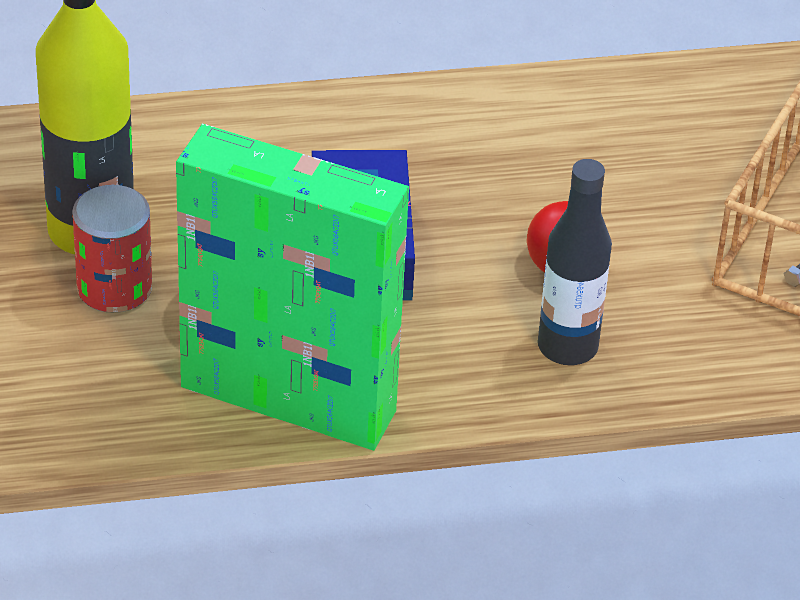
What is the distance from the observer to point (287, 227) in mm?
2513

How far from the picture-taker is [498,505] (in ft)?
12.568

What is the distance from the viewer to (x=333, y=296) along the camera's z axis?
8.367 feet

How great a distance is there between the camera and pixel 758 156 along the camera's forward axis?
281.2 cm

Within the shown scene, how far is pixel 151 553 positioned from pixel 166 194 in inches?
37.57

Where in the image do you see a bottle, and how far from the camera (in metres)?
[576,272], 2.671 metres

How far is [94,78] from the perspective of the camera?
8.782ft

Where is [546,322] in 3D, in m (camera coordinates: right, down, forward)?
(0.141, 0.022, 2.739)

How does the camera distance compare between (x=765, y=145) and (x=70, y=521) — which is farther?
(x=70, y=521)

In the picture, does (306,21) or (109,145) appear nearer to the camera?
(109,145)

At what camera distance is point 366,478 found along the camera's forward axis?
12.648ft

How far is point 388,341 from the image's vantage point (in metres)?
2.598

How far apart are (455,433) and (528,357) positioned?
125 mm

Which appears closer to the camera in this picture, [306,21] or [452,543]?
[452,543]

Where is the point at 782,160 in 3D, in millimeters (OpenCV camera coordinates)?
(396, -144, 2945)

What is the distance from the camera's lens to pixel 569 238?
265.6 cm

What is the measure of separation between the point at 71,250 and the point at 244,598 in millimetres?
976

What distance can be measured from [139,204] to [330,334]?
10.64 inches
